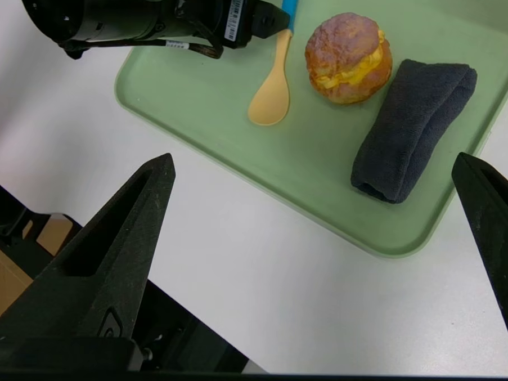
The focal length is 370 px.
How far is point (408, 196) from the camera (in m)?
0.320
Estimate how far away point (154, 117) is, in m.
0.415
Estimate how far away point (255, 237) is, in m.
0.355
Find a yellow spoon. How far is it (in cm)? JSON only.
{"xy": [269, 107], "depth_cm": 37.1}
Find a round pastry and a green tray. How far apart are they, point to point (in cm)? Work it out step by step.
Round pastry: at (349, 58), depth ≈ 30.4 cm
Green tray: at (469, 19), depth ≈ 33.3 cm
Gap in the image plane ≈ 12.5 cm
Depth gap = 33.3 - 30.4 = 2.9 cm
Straight-line distance = √(gap in the image plane² + depth gap²) = √(12.5² + 2.9²) = 12.8 cm
